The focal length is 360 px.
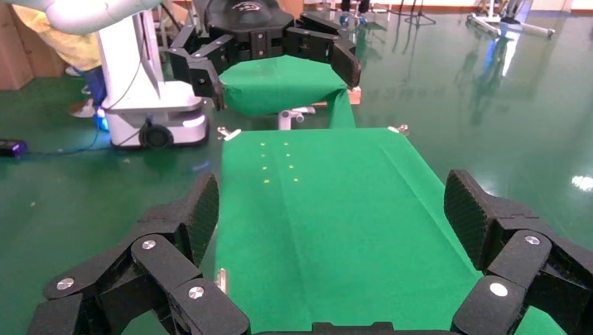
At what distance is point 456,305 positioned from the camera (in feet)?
1.984

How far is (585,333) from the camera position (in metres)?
0.091

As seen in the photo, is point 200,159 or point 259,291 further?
point 200,159

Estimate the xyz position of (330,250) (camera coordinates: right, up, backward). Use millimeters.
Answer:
(67, -164, -718)

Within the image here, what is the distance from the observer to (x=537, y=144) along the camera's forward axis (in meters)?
2.095

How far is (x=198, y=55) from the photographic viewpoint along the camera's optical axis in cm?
27.6

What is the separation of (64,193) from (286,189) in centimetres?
129.8

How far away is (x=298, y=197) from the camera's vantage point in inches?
33.80

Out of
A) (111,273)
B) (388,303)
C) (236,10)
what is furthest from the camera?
(388,303)

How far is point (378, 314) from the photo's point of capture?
598 mm

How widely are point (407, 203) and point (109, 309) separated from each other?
79.2 centimetres

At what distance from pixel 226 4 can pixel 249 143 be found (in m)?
0.765

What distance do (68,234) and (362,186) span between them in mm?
1228

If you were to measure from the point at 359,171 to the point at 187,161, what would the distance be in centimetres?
116.2

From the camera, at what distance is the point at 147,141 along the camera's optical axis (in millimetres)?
1909

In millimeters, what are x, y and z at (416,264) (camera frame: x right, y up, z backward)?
(228, -185, -683)

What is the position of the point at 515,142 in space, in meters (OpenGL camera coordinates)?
(1.326, 0.150, -2.124)

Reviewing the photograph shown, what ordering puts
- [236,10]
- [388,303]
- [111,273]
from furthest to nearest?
1. [388,303]
2. [236,10]
3. [111,273]

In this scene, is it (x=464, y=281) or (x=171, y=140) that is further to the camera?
(x=171, y=140)

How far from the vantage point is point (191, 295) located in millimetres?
84

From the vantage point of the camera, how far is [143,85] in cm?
181.3

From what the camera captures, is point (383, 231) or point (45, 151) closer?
point (383, 231)

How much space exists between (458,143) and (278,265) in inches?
70.49
